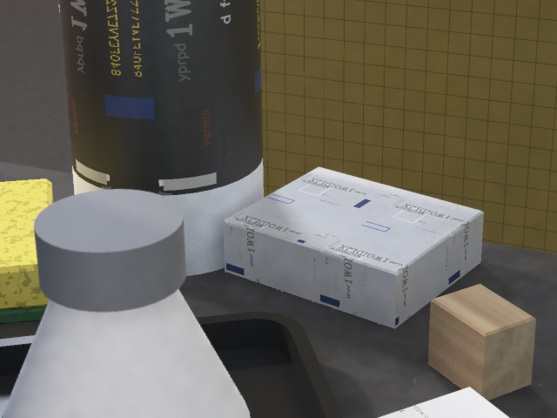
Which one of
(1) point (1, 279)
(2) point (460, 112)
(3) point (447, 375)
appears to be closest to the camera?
(3) point (447, 375)

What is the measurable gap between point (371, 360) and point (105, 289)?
28.3 cm

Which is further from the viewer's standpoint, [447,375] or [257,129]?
[257,129]

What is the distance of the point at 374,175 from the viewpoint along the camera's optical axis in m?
1.026

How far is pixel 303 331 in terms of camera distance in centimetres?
51.7

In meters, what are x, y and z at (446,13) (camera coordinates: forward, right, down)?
(0.952, 0.120, -0.139)

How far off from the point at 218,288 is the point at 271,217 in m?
0.039

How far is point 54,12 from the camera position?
3.736 metres

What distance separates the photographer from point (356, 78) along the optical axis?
1000 mm

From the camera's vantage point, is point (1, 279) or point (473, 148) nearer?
point (1, 279)

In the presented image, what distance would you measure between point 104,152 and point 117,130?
0.54 inches

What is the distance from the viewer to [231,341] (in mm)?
529

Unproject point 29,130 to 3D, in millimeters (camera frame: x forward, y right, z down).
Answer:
(2913, -544, -172)

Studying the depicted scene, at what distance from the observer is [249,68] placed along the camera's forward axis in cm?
57.9

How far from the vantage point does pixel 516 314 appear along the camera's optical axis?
0.498 meters

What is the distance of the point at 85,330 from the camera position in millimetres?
264

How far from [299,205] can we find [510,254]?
100 mm

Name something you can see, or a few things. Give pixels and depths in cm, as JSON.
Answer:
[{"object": "box", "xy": [354, 245], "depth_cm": 56.2}]
